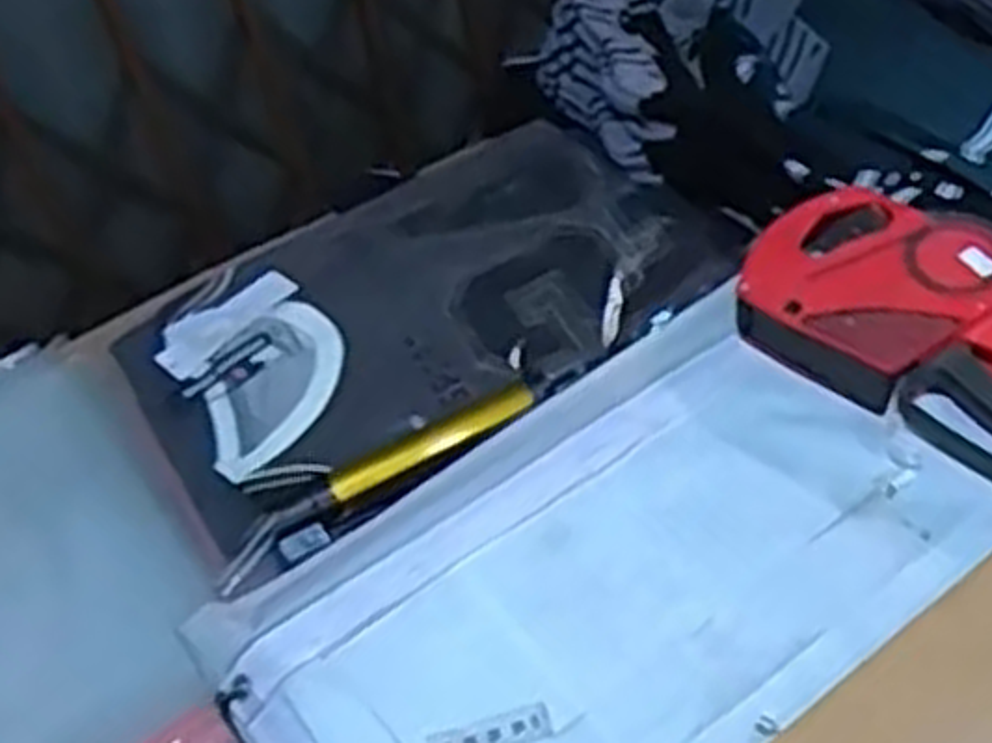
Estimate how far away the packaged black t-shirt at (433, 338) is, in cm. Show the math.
Endpoints: (199, 515), (746, 229)
True size: about 42.6 cm
Apparent size = sqrt((746 - 199)^2 + (515 - 229)^2) = 617 px
Focal length: about 1380 px
Distance = focal length * true size / apparent size = 1380 * 42.6 / 617 = 95.3 cm
